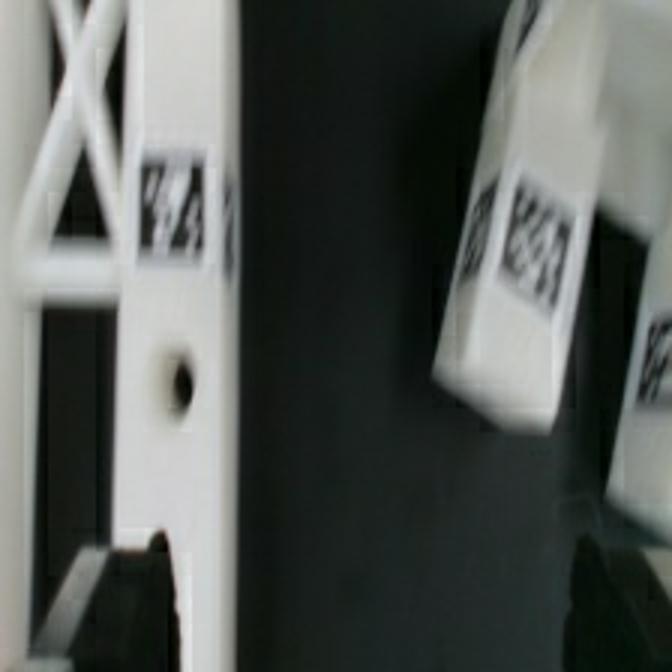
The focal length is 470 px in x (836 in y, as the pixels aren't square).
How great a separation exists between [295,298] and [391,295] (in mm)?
36

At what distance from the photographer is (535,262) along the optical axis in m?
0.150

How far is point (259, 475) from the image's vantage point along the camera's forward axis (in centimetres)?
17.0

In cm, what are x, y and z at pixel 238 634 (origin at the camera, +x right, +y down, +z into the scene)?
(-3.6, 6.0, 16.6)

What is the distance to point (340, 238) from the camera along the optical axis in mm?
178

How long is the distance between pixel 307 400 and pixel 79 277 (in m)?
0.084

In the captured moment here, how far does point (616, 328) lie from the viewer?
18.0 centimetres

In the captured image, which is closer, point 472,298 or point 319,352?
point 472,298

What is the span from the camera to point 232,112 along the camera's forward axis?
0.537 ft

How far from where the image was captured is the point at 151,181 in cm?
14.6

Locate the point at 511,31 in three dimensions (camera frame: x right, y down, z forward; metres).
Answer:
(0.063, -0.062, 0.176)

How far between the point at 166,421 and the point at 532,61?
131mm

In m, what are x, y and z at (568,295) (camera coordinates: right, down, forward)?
(0.071, -0.006, 0.149)

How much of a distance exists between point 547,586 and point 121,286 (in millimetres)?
156

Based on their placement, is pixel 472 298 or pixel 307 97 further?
pixel 307 97

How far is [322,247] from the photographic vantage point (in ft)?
0.582

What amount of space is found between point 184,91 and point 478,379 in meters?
0.105

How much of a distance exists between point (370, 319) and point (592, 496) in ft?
0.293

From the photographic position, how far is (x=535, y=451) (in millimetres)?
175

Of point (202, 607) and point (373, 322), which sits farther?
point (373, 322)

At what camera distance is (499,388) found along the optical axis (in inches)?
5.86
